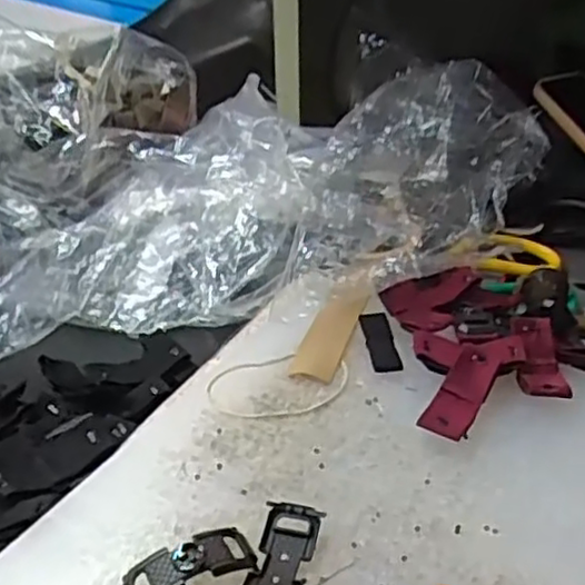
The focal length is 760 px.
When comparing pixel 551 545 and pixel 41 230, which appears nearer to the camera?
pixel 551 545

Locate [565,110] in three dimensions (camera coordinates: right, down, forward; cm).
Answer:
(26.1, -17.4, 72.7)

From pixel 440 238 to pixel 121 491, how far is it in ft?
0.880

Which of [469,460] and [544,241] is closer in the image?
[469,460]

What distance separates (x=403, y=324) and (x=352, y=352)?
0.131 ft

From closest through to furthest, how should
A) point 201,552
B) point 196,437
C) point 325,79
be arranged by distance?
point 201,552 < point 196,437 < point 325,79

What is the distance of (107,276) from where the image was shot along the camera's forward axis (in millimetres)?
578

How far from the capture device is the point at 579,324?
520mm

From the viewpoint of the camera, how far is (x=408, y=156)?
678 millimetres

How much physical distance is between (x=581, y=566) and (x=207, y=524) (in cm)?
18.0

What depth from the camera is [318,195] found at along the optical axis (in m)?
0.621

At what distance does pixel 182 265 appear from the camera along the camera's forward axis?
0.570 meters

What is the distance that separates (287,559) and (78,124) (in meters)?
0.449

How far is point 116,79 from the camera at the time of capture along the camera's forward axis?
61.7 cm

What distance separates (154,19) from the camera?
3.295ft

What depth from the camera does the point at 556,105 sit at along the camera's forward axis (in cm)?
72.5

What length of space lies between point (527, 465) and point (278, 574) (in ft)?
0.483

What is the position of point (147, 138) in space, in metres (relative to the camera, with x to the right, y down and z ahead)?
(-0.098, -0.104, 0.544)

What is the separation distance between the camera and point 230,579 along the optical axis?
0.335 metres

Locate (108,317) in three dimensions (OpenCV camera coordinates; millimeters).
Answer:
(-132, 19, 568)

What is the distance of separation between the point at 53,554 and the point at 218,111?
1.296ft

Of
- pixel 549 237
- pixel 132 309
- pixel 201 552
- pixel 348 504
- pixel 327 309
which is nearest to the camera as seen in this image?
pixel 201 552

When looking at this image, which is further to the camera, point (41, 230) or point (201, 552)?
point (41, 230)
